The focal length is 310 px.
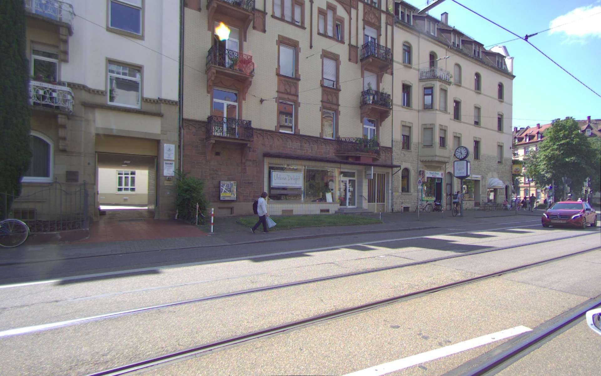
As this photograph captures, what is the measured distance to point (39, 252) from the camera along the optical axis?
297 inches

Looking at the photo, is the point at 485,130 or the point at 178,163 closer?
the point at 178,163

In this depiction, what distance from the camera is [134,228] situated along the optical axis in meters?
11.4

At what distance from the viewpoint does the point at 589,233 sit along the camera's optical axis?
40.6 feet

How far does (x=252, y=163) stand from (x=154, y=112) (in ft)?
19.0

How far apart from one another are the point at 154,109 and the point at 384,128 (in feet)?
55.4

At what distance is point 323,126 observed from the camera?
1013 inches

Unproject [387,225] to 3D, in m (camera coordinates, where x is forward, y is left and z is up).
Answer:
(15.12, -4.18, -1.66)

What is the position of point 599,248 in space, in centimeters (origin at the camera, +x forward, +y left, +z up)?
(898, -865, -162)

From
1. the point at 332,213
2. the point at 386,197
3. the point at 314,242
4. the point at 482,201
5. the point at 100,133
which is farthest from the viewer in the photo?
the point at 482,201

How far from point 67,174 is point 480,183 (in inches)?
1395

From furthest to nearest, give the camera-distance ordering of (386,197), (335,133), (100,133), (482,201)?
(482,201)
(386,197)
(335,133)
(100,133)

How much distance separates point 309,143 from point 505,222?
12981mm

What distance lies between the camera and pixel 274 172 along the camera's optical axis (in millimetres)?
19198

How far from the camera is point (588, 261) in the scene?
7209mm

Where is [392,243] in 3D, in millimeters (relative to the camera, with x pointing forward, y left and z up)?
(9505, -2749, -1579)

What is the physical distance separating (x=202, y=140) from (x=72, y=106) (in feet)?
18.7

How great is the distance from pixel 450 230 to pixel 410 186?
13.7 meters

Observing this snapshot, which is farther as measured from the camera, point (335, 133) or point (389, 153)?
point (389, 153)

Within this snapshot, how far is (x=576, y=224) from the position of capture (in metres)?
17.0

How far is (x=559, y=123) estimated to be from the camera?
154ft

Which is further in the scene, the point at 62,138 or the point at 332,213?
the point at 332,213

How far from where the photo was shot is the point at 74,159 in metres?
13.4
